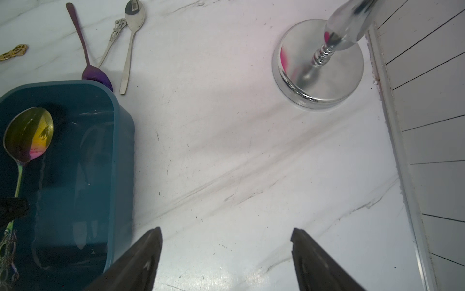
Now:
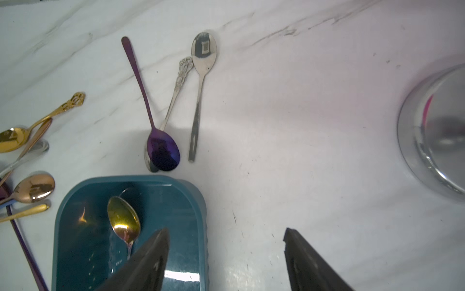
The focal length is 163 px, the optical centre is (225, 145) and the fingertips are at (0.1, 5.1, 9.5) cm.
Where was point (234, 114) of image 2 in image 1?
[158, 59]
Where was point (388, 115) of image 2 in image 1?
[266, 57]
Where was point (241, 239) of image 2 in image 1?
[162, 151]
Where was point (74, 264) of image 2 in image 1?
out of view
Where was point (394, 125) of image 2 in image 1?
[270, 63]
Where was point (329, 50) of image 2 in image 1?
[227, 16]
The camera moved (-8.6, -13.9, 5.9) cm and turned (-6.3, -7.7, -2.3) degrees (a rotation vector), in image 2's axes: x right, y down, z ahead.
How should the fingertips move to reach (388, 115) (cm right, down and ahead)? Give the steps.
In image 1: (266, 57)
Lens distortion: small
Without the rotation = (266, 57) rotated by (6.3, 7.7, 2.3) degrees = (299, 30)
Shift in x = 299 - 388 = -89 px
Pixels from centre = 299 - 225 = 74 px
Depth = (focal length × move right - pixels from centre × move ahead) / shift = (163 × (-8.6) - 74 × 5.9) / (-89) = (-1401.8 - 436.6) / (-89) = -1838.4 / (-89) = 20.7 cm
Right of the camera ≈ 20.7 cm
Down from the camera ≈ -3.6 cm
From the fingertips = (right, down, depth) - fingertips = (20.7, -3.6, 20.7) - (0.1, 5.1, 9.5) = (20.6, -8.7, 11.2) cm
If I closed now, would that point be between the fingertips? no
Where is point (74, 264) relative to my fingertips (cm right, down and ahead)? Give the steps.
In image 1: out of view, so can't triangulate
Depth by eye ≈ 18.6 cm
Right of the camera ≈ -17.4 cm
Down from the camera ≈ 12.7 cm
From the fingertips = (right, down, depth) - fingertips = (-17.4, 12.7, 18.6) - (0.1, 5.1, 9.5) = (-17.5, 7.6, 9.1) cm
If I closed now, would that point be between the fingertips? no
